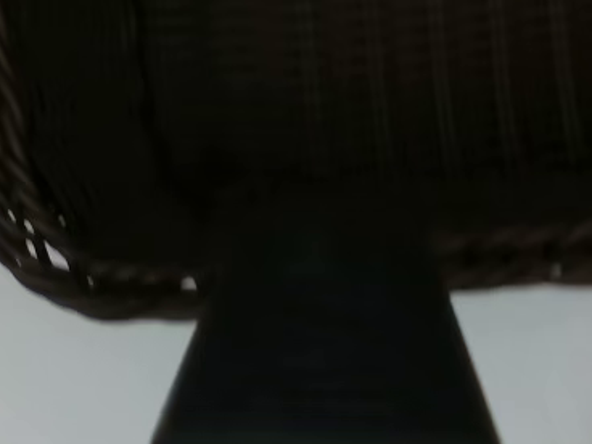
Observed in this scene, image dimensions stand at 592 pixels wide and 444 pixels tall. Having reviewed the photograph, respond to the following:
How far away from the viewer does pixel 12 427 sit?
0.264m

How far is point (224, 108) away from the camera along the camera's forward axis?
26.4 cm

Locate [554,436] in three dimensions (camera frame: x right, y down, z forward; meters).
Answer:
(0.070, 0.058, 0.265)

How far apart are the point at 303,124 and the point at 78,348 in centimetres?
8.6

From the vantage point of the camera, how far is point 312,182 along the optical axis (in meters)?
0.266

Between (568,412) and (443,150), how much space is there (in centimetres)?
7.9

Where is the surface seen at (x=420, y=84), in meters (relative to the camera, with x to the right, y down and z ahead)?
(0.034, -0.037, 0.266)

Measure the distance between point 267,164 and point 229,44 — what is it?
34mm

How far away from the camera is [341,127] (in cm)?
26.6

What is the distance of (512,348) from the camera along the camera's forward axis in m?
0.271

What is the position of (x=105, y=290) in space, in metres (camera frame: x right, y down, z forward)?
(-0.043, 0.016, 0.222)

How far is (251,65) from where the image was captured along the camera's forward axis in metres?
0.264

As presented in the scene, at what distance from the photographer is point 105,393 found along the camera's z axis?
26.4cm

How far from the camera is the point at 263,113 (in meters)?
0.265

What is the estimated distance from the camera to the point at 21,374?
264 millimetres
